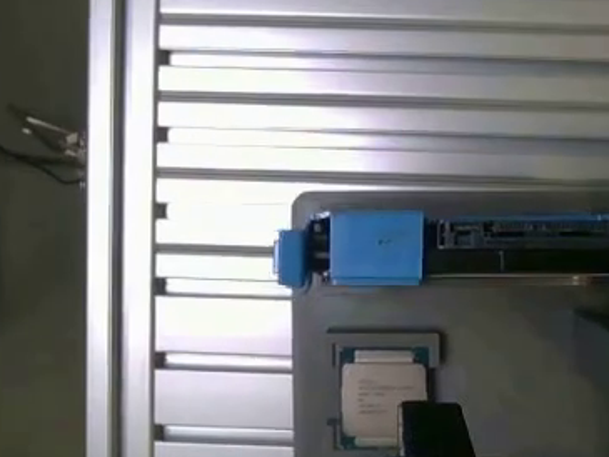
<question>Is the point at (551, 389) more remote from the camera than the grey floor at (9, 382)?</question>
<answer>nope</answer>
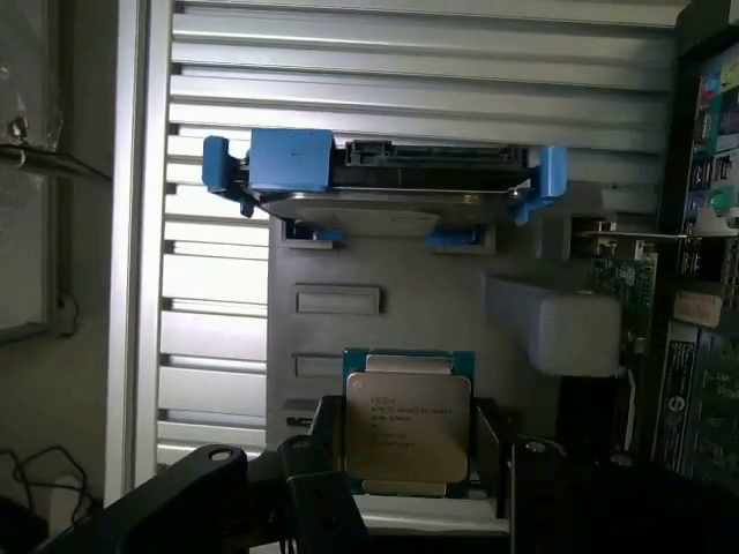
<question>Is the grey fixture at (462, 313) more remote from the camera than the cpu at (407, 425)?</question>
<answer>yep</answer>
